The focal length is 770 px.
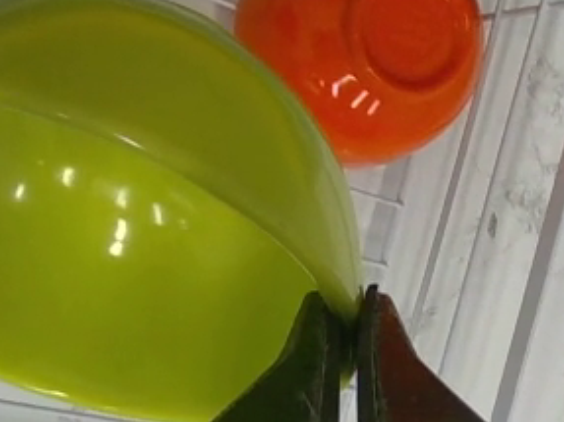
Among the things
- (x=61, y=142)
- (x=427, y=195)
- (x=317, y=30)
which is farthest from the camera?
(x=427, y=195)

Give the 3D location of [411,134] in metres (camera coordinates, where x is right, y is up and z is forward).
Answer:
(0.052, 0.030, 0.302)

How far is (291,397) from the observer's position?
94mm

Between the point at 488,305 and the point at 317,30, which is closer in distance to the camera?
the point at 317,30

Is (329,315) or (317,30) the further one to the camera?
(317,30)

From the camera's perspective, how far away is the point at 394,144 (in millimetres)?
307

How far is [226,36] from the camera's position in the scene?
13.9 centimetres

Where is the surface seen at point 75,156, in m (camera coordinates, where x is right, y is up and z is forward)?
(-0.048, 0.013, 0.185)

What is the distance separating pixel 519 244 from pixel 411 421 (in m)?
0.339

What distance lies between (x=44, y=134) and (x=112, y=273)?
0.123ft

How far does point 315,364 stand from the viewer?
10.5 centimetres

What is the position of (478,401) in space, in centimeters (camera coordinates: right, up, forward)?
(10.6, -10.2, 40.5)

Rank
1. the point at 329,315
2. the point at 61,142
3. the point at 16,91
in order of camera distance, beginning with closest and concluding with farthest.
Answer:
the point at 16,91
the point at 329,315
the point at 61,142

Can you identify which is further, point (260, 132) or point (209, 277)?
point (209, 277)

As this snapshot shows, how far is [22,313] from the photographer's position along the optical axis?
189 mm

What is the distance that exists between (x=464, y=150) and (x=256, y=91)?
0.277 m

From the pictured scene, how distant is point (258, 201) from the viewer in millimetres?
114

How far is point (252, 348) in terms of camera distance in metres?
0.182

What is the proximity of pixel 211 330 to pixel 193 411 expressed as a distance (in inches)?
0.76

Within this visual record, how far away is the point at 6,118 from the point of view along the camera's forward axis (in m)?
0.177

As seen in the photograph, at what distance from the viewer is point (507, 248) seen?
1.318 feet

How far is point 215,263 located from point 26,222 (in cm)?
4.5

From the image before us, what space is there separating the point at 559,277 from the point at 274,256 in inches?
11.08
